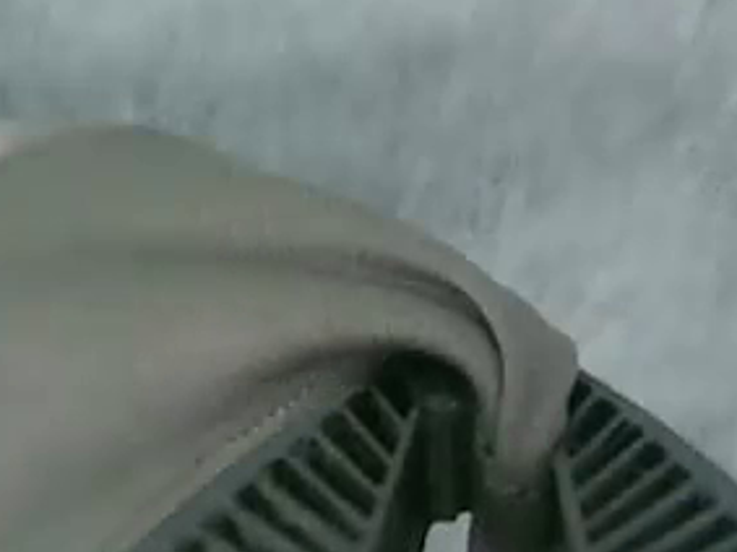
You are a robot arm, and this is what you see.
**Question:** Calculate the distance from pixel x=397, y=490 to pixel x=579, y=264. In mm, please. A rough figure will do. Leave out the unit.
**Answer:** 236

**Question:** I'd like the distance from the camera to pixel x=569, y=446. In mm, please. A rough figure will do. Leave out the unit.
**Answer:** 118

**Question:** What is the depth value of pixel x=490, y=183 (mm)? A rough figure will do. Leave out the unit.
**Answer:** 340

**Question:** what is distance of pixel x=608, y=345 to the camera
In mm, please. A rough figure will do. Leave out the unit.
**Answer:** 337

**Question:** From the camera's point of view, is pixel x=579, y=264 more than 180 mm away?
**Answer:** Yes.

